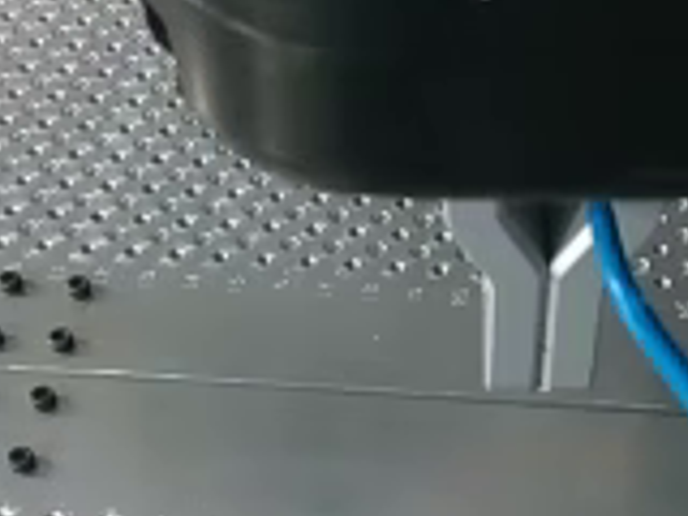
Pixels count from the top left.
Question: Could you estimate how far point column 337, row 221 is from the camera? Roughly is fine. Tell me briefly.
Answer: Around 609 millimeters.

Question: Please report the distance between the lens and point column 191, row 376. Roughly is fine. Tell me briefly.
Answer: Its depth is about 551 millimeters.

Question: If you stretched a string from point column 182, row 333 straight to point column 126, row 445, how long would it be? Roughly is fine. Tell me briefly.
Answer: ~60 millimeters

